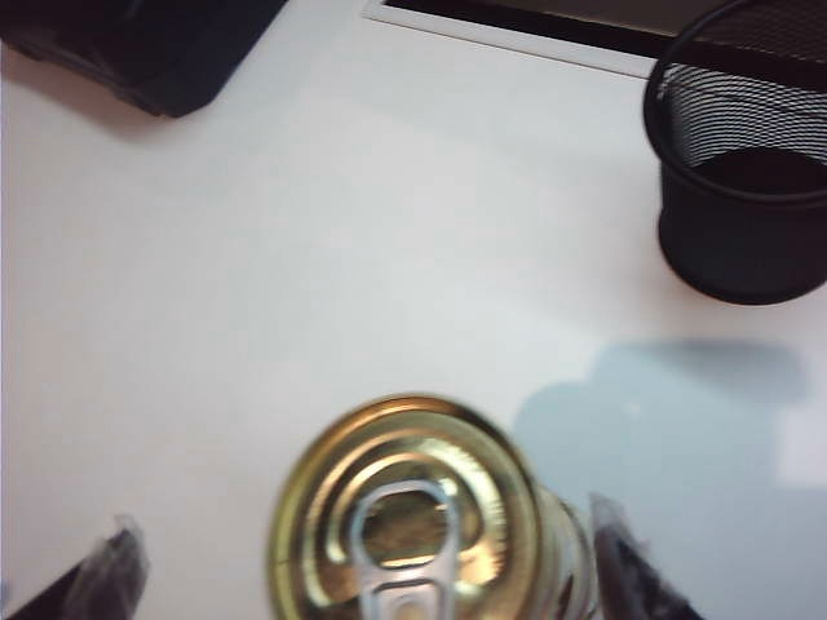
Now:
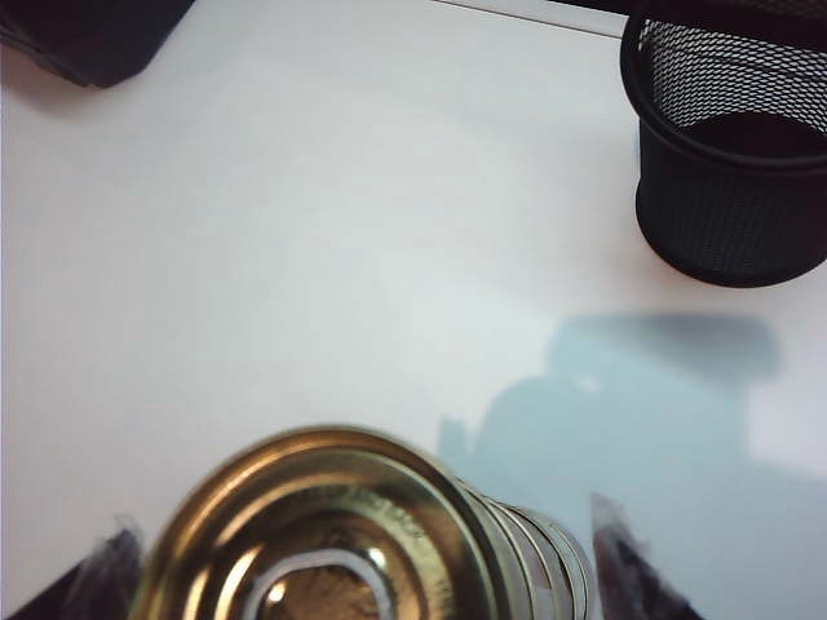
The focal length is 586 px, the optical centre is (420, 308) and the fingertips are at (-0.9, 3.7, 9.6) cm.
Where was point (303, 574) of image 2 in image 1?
[394, 497]
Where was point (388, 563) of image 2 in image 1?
[455, 490]
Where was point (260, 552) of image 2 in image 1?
[362, 482]
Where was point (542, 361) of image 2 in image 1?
[572, 372]
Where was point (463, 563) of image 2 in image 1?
[511, 489]
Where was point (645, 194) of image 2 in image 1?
[666, 224]
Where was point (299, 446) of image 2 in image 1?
[390, 409]
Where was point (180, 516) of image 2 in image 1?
[310, 450]
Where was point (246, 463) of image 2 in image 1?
[353, 419]
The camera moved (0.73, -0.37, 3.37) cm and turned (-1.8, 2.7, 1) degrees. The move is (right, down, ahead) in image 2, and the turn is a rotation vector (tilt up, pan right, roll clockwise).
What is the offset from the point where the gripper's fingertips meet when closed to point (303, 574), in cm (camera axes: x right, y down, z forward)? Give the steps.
Match in image 1: (394, 497)
Lens distortion: small
Without the rotation = (394, 497) rotated by (1.8, -2.7, -1) degrees = (370, 478)
Shift in y = 478 - 574 = -96 px
Pixels from centre = 478 - 308 = 170 px
Depth = (focal length × move down - pixels from centre × move ahead) / shift = (586 × (-0.37) - 170 × 3.37) / (-96) = (-216.82 - 572.9) / (-96) = -789.72 / (-96) = 8.2 cm
Right of the camera = (x - centre x) × depth / focal length = (303 - 420) × 8.2 / 586 = -1.6 cm
Down from the camera = (y - centre y) × depth / focal length = (574 - 308) × 8.2 / 586 = 3.7 cm
Offset = (right, down, depth) - fingertips = (-1.6, 3.7, 8.2) - (-0.9, 3.7, 9.6) = (-0.7, 0.0, -1.4) cm
Is that point where the fingertips would close? yes
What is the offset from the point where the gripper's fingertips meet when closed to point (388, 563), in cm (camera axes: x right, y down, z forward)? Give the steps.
Match in image 1: (455, 490)
Lens distortion: small
Without the rotation = (455, 490) rotated by (1.8, -2.7, -1) degrees = (430, 469)
Shift in y = 469 - 563 = -94 px
Pixels from centre = 469 - 308 = 161 px
Depth = (focal length × move down - pixels from centre × move ahead) / shift = (586 × (-0.37) - 161 × 3.37) / (-94) = (-216.82 - 542.57) / (-94) = -759.39 / (-94) = 8.1 cm
Right of the camera = (x - centre x) × depth / focal length = (388 - 420) × 8.1 / 586 = -0.4 cm
Down from the camera = (y - centre y) × depth / focal length = (563 - 308) × 8.1 / 586 = 3.5 cm
Offset = (right, down, depth) - fingertips = (-0.4, 3.5, 8.1) - (-0.9, 3.7, 9.6) = (0.5, -0.2, -1.5) cm
Is that point where the fingertips would close? yes
